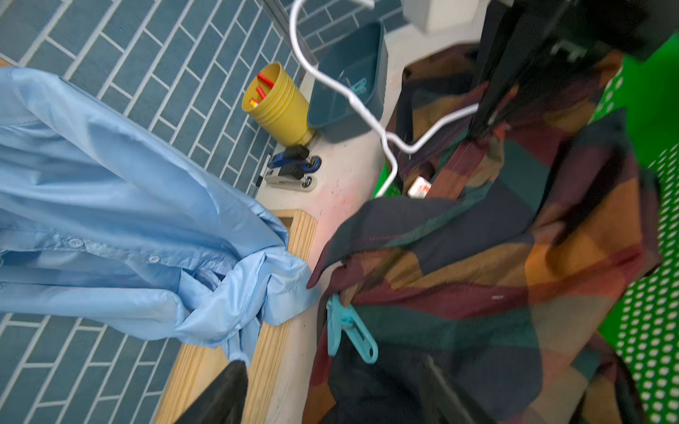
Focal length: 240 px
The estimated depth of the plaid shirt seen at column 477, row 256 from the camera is 18.0 centimeters.
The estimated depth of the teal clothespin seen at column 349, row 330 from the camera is 15.4 centimeters.
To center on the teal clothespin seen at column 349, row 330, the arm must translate right.
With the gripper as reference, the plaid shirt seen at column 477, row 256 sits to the right.
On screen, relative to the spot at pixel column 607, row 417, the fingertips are higher.
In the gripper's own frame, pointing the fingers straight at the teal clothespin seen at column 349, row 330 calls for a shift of 1.1 centimeters right and 3.7 centimeters down.
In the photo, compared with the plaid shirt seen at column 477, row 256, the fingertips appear lower.
